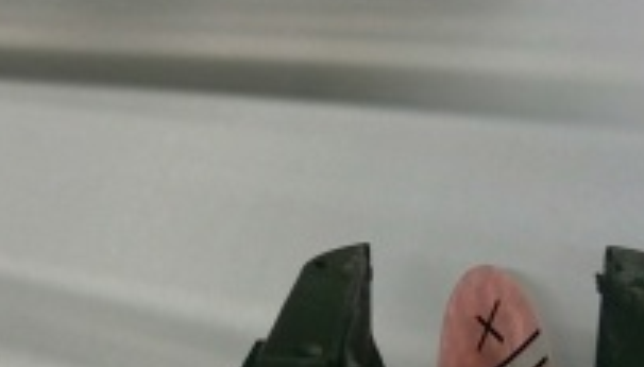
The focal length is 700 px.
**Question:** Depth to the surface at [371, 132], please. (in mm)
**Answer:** 149

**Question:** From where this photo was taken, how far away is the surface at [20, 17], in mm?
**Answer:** 224

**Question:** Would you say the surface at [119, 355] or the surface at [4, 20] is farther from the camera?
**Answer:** surface at [4, 20]

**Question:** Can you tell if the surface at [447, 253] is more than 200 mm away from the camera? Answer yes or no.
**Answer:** no

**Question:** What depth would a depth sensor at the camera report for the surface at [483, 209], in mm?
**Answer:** 129

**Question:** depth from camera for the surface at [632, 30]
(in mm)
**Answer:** 135

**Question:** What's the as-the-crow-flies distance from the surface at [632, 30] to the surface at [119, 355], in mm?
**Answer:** 124

